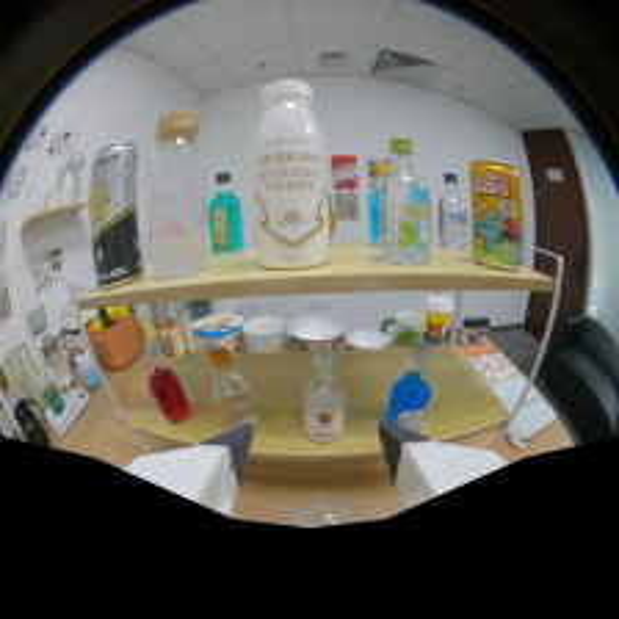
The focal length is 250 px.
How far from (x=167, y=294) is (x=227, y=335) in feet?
1.530

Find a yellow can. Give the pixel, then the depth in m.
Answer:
(496, 214), 0.136 m

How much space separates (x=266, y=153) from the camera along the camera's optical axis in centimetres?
12.8

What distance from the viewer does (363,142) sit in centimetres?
157.8

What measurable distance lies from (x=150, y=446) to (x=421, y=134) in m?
2.516

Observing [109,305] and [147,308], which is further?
[147,308]

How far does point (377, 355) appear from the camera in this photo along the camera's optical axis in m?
0.363

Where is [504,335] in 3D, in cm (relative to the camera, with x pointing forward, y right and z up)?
(201.6, 216.3, -27.3)

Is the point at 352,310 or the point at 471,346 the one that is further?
the point at 352,310

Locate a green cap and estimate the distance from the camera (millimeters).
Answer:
[402, 147], 135 millimeters

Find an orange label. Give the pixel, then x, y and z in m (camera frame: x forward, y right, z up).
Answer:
(324, 418), at (0.199, 0.013, -0.095)

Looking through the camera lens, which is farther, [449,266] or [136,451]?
[136,451]

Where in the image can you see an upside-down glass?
(324, 509)

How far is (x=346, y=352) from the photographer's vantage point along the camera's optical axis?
37.8 centimetres

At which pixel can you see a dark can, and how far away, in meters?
[117, 214], 0.147 meters

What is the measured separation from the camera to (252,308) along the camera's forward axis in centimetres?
214.9

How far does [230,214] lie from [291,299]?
185.5cm

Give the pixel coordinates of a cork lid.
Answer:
[178, 125]

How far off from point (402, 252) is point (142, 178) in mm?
1549

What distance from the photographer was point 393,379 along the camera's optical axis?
0.992 ft

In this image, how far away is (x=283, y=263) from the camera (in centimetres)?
15.3

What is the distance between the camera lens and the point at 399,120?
1.464 metres

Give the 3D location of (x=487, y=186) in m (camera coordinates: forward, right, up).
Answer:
(0.133, 0.143, 0.101)
